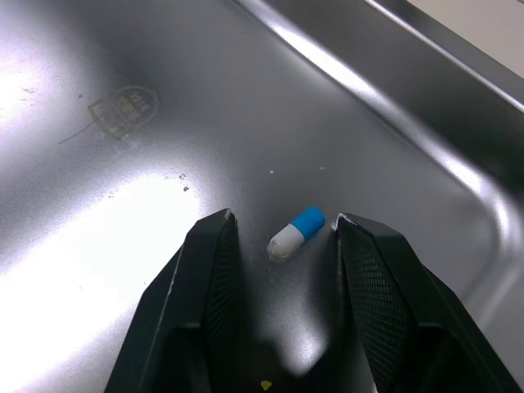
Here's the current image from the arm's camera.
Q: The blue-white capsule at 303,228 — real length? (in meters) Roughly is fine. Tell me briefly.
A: Best guess, 0.02 m.
